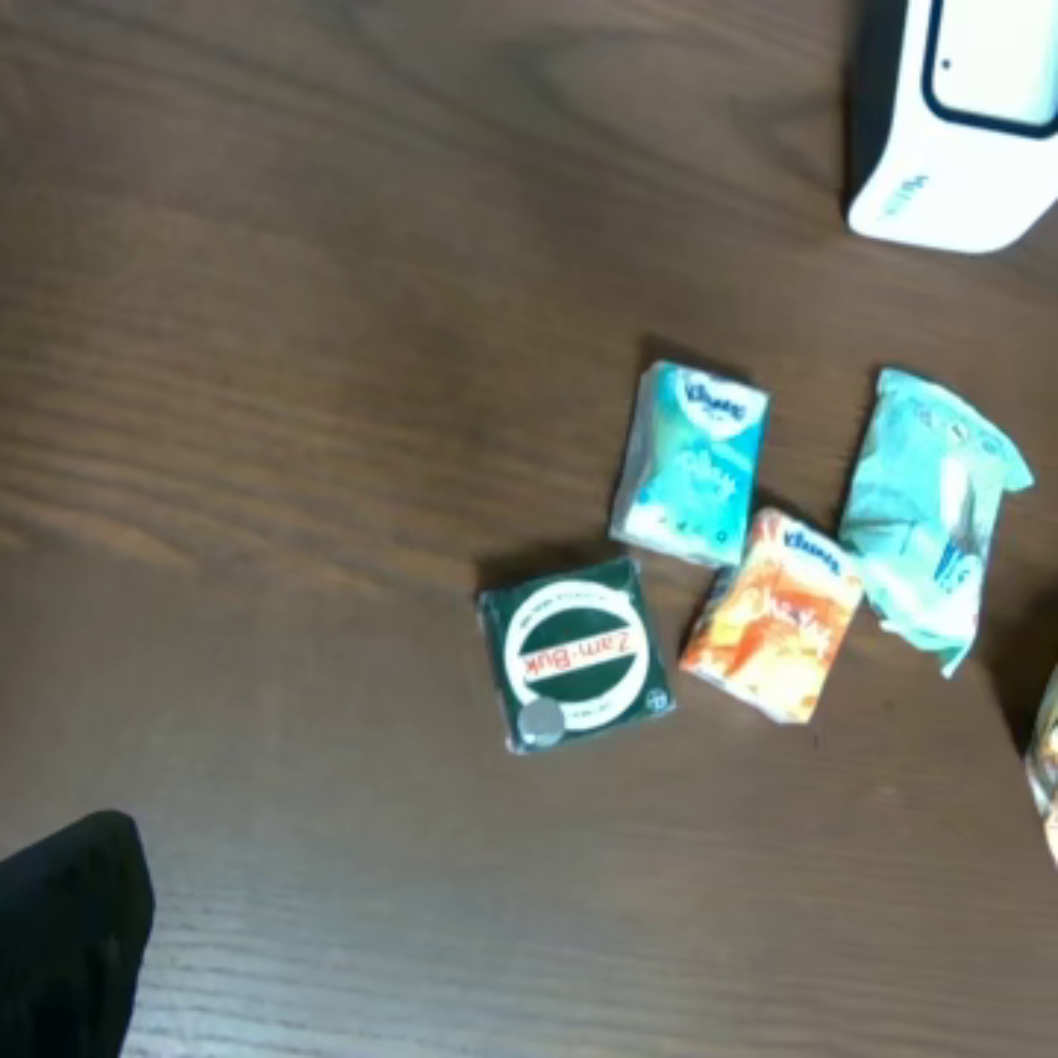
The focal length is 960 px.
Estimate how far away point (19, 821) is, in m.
0.33
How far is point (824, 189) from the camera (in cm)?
45.6
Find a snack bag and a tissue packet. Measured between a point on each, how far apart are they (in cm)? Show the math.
Snack bag: at (786, 601), depth: about 37.7 cm
Tissue packet: at (936, 471), depth: about 39.9 cm
Offset across the image: about 8.5 cm
Depth offset = 39.9 - 37.7 = 2.2 cm
Straight-line distance = sqrt(offset across the image^2 + depth offset^2) = sqrt(8.5^2 + 2.2^2) = 8.8 cm
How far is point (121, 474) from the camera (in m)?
0.36
